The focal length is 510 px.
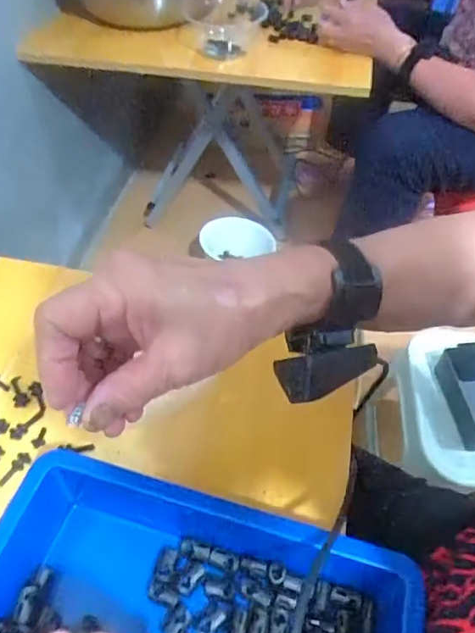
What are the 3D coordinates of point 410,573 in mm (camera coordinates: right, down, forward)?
(97, 144, 284)

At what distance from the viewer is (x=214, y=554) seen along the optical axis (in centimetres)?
33.9

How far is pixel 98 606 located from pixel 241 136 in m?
1.51

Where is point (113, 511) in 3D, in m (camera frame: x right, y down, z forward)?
(-0.088, 0.139, 0.359)

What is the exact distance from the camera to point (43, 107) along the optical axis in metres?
1.05

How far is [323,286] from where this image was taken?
292 mm

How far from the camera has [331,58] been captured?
0.86 meters

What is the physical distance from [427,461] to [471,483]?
2.15 inches

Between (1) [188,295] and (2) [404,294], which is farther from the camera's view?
(2) [404,294]

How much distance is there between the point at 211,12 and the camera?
0.96 meters

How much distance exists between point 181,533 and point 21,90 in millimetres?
976

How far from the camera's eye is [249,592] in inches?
12.78

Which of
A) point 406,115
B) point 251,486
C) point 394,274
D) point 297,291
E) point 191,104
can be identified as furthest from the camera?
point 191,104

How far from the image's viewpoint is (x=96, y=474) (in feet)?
1.07

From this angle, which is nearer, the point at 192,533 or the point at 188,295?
the point at 188,295

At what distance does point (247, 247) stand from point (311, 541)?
0.96 m

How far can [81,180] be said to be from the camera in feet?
3.98

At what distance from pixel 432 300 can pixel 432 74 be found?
0.67 meters

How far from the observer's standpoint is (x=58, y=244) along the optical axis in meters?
1.28

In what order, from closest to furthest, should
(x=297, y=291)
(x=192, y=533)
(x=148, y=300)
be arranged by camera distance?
1. (x=148, y=300)
2. (x=297, y=291)
3. (x=192, y=533)

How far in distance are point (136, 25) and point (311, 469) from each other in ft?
2.78

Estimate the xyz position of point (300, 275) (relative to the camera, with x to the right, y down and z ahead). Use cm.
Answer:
(3.6, -2.3, 28.9)

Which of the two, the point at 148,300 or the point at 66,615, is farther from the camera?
the point at 66,615
